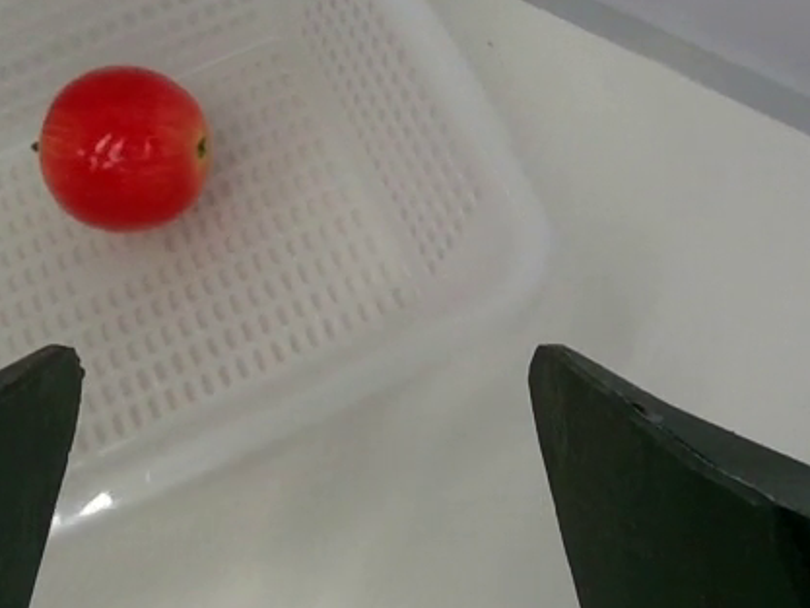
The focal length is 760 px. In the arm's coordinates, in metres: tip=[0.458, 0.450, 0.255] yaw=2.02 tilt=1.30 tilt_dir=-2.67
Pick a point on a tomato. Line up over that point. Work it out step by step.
Tomato: at (123, 148)
Spot straight below the gripper: (349, 503)
Offset right in the image ≈ -0.095 m
Offset up in the image ≈ 0.142 m
Image right, in the arm's axes = (cos(yaw), sin(yaw)) = (cos(2.02), sin(2.02)) = (-0.434, 0.901)
Image up, in the arm's axes = (-sin(yaw), cos(yaw)) = (-0.901, -0.434)
Move = offset right × image right + offset up × image up = -0.095 × (-0.434, 0.901) + 0.142 × (-0.901, -0.434) = (-0.087, -0.147) m
Target = tip + move = (0.458, 0.450) + (-0.087, -0.147) = (0.371, 0.303) m
Length of the move = √((-0.087)² + (-0.147)²) = 0.171 m
Lined up before moving (within 0.02 m)? 0.171 ≥ 0.02, so no
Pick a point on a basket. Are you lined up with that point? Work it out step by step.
Basket: at (430, 78)
Spot straight below the gripper: (349, 503)
Offset right in the image ≈ 0.040 m
Offset up in the image ≈ 0.155 m
Image right, in the arm's axes = (cos(yaw), sin(yaw)) = (cos(2.02), sin(2.02)) = (-0.434, 0.901)
Image up, in the arm's axes = (-sin(yaw), cos(yaw)) = (-0.901, -0.434)
Move = offset right × image right + offset up × image up = 0.040 × (-0.434, 0.901) + 0.155 × (-0.901, -0.434) = (-0.157, -0.031) m
Target = tip + move = (0.458, 0.450) + (-0.157, -0.031) = (0.301, 0.419) m
Length of the move = √((-0.157)² + (-0.031)²) = 0.160 m
Lined up (within 0.02 m)? 0.160 ≥ 0.02, so no
